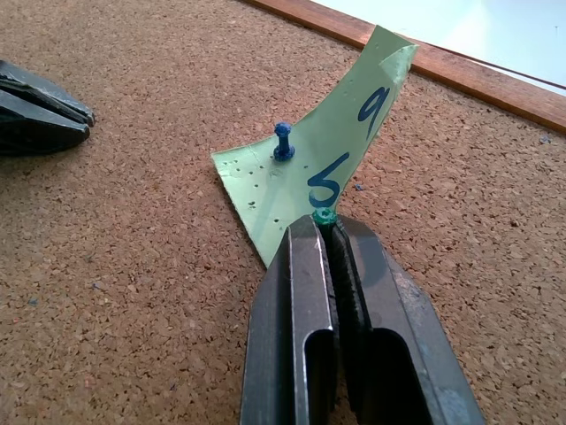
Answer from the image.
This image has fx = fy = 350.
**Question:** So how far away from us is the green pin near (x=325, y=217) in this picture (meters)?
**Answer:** I'd say 0.095 m.

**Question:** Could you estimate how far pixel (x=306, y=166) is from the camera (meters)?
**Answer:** That's 0.121 m.

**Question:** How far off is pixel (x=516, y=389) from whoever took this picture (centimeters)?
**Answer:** 8.0 cm.

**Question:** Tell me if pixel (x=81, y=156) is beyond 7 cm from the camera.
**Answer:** yes

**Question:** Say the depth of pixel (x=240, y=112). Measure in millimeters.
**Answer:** Somewhere near 139 mm.

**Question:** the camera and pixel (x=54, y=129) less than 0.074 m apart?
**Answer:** no

